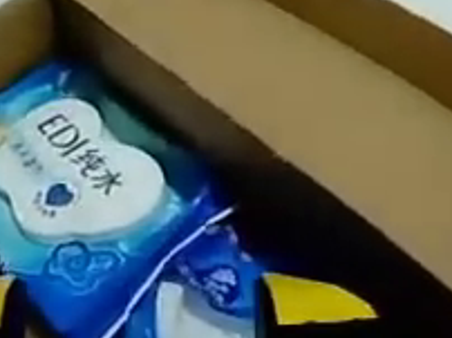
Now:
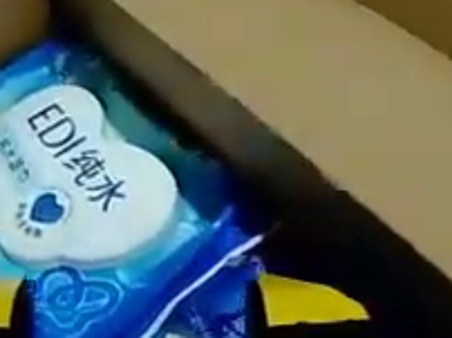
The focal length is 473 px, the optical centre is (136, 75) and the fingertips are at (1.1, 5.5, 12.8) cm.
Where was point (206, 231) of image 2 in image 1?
[188, 208]
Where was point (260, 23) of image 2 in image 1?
[230, 47]
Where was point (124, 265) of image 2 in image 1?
[124, 237]
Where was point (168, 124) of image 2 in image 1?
[156, 126]
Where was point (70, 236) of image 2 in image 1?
[79, 216]
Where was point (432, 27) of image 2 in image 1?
[380, 49]
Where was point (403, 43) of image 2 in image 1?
[355, 62]
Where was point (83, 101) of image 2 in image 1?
[84, 111]
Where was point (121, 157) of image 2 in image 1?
[118, 154]
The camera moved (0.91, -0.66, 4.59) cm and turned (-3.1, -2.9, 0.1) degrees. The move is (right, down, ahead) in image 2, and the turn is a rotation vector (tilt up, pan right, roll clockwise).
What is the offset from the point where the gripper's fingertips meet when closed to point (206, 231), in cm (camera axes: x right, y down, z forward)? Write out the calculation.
Same point in image 1: (188, 208)
Lens distortion: small
Corrected for the turn = (188, 208) rotated by (3.1, 2.9, -0.1) degrees = (212, 181)
Disparity in y = 181 − 231 = -50 px
Pixels from centre = 181 − 75 = 106 px
Depth = (focal length × move down − pixels from centre × move ahead) ÷ disparity = (473 × (-0.66) − 106 × 4.59) ÷ (-50) = (-312.18 − 486.54) ÷ (-50) = -798.72 ÷ (-50) = 16.0 cm
Right of the camera ≈ 2.5 cm
Down from the camera ≈ 5.5 cm
From the fingertips = (right, down, depth) − fingertips = (2.5, 5.5, 16.0) − (1.1, 5.5, 12.8) = (1.4, 0.0, 3.2) cm
Is that point where the fingertips would close? no
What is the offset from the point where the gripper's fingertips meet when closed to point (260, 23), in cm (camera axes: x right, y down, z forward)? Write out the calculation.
Same point in image 1: (230, 47)
Lens distortion: small
Corrected for the turn = (230, 47) rotated by (3.1, 2.9, -0.1) degrees = (256, 21)
Disparity in x = 256 − 260 = -4 px, too small to triangulate
Estimated depth ≈ 18.6 cm
Right of the camera = (x − centre x) × depth ÷ focal length = (260 − 136) × 18.6 ÷ 473 = 4.9 cm
Down from the camera = (y − centre y) × depth ÷ focal length = (23 − 75) × 18.6 ÷ 473 = -2.0 cm
From the fingertips = (right, down, depth) − fingertips = (4.9, -2.0, 18.6) − (1.1, 5.5, 12.8) = (3.8, -7.5, 5.8) cm
Is that point where the fingertips would close? no
